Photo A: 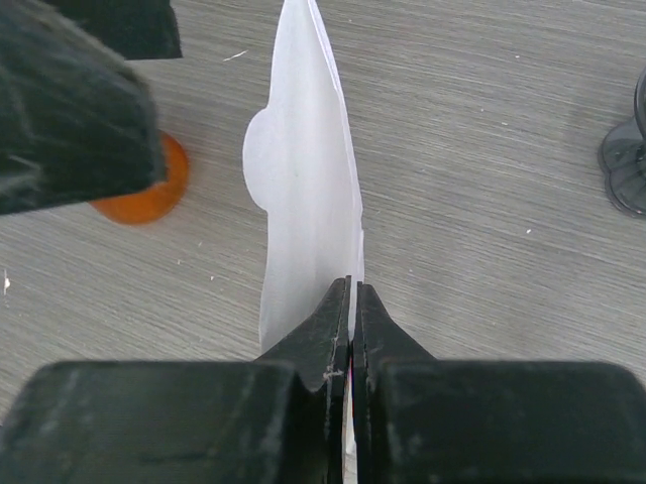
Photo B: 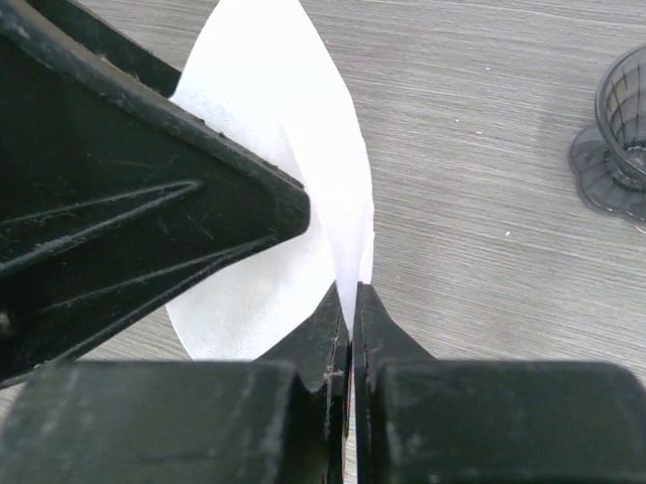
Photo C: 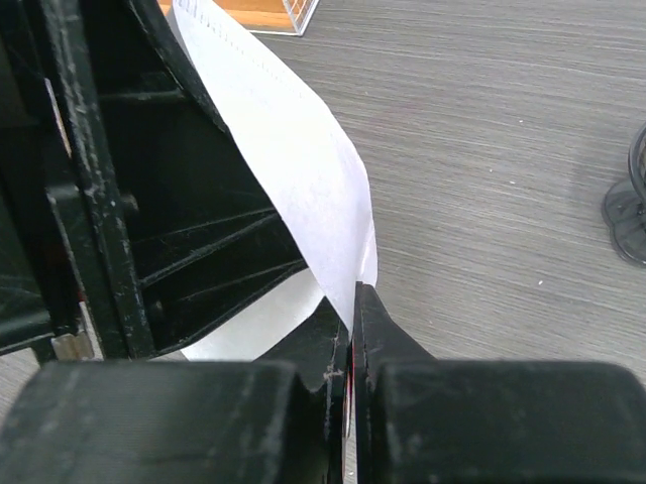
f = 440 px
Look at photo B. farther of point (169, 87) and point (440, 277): point (440, 277)
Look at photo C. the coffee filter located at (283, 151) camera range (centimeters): 11
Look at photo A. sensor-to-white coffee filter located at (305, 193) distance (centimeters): 13
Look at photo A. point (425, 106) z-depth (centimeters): 36
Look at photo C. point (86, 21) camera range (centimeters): 8
